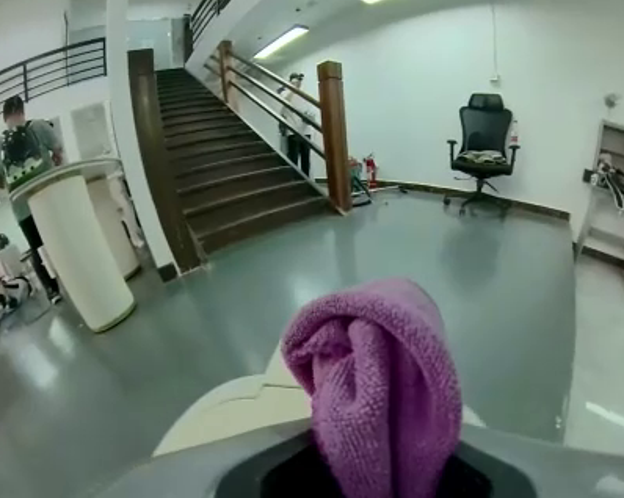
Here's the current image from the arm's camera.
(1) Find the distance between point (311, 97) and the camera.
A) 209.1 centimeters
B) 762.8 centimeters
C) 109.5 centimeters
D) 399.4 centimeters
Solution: A) 209.1 centimeters
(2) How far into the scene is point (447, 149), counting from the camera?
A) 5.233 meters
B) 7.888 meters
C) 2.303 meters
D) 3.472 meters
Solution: C) 2.303 meters
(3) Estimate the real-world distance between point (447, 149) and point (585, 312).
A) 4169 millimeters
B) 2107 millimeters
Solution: B) 2107 millimeters
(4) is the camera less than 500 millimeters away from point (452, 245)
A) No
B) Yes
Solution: A) No
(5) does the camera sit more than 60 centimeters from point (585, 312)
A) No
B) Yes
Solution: B) Yes
